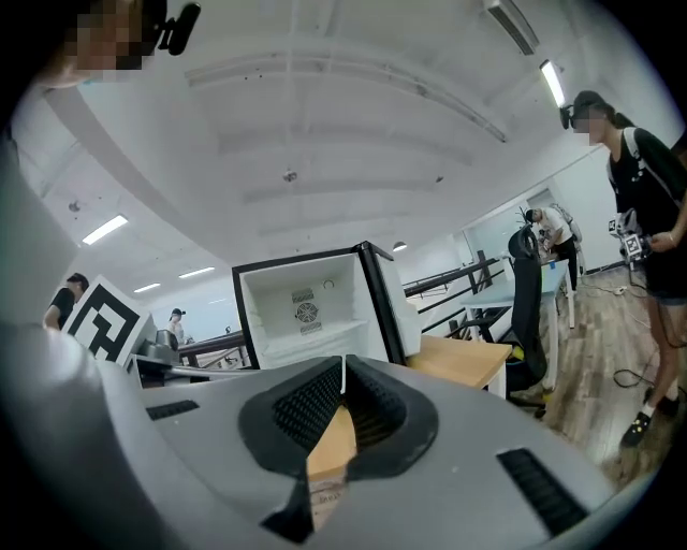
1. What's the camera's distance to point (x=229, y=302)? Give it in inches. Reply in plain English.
Measured from the camera, point (x=229, y=302) is 143.1 in away.
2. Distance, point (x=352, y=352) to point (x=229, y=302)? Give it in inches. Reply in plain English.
The 3D distance between point (x=352, y=352) and point (x=229, y=302) comes to 167.6 in.
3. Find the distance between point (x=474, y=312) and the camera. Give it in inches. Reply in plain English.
Point (x=474, y=312) appears at a camera distance of 45.4 in.
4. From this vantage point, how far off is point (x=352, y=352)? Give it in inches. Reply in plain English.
The distance from the camera to point (x=352, y=352) is 24.8 in.
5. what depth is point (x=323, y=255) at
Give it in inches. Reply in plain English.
The camera sees point (x=323, y=255) at a depth of 19.5 in.
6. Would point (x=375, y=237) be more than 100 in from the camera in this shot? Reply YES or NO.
YES
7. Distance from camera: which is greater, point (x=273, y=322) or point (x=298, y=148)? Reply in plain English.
Of point (x=273, y=322) and point (x=298, y=148), the more remote from the camera is point (x=298, y=148).
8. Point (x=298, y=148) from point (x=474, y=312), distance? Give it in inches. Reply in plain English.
Point (x=298, y=148) and point (x=474, y=312) sit about 118.5 in from each other.
